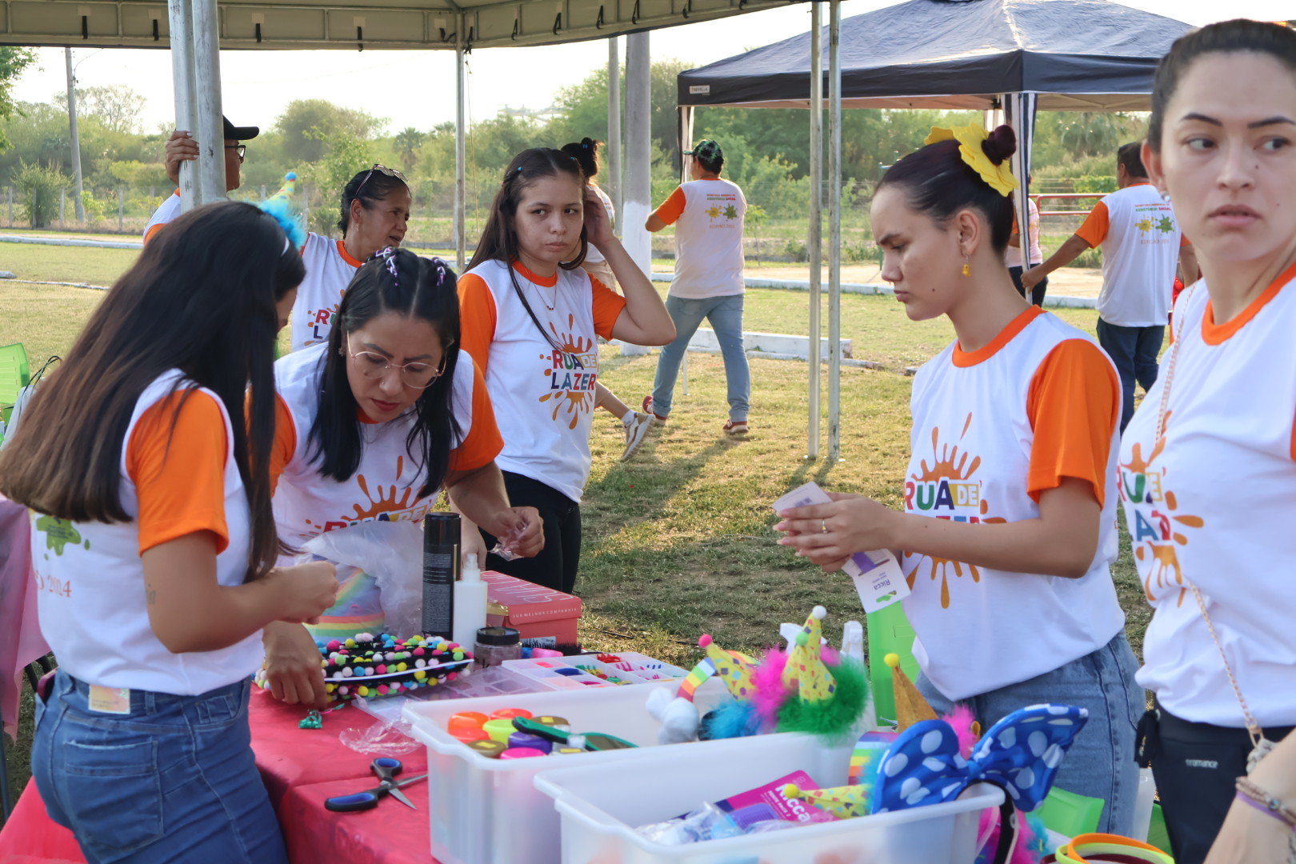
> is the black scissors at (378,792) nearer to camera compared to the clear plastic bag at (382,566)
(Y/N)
Y.
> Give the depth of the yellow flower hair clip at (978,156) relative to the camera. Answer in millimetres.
2126
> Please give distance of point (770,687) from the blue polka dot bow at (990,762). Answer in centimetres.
27.8
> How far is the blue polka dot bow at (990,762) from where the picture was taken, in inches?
66.8
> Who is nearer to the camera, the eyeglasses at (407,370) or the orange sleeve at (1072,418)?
orange sleeve
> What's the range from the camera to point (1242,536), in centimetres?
158.1
